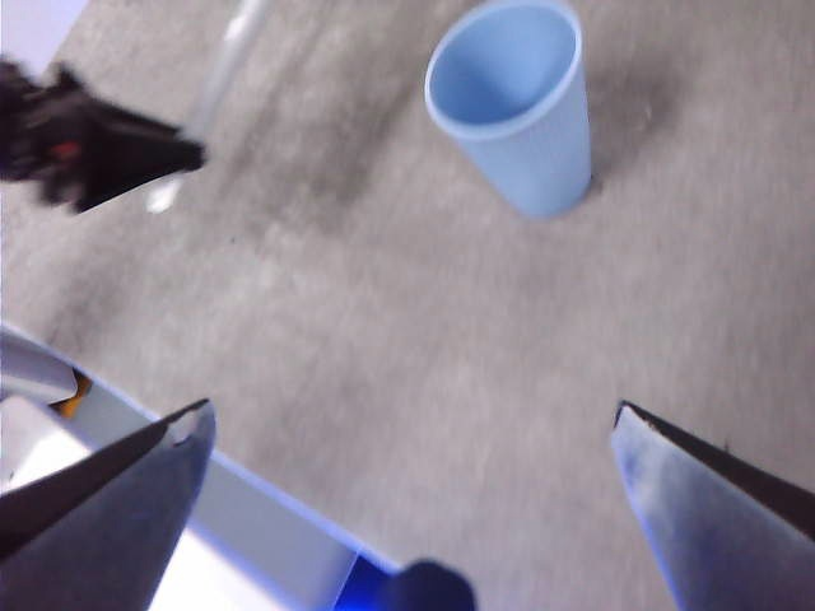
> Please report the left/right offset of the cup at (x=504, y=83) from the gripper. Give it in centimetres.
Close to 5 centimetres right.
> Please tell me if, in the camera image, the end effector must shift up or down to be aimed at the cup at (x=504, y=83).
Up, as the camera sees it.
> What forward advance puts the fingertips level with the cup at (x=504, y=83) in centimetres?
25 centimetres along the approach axis.
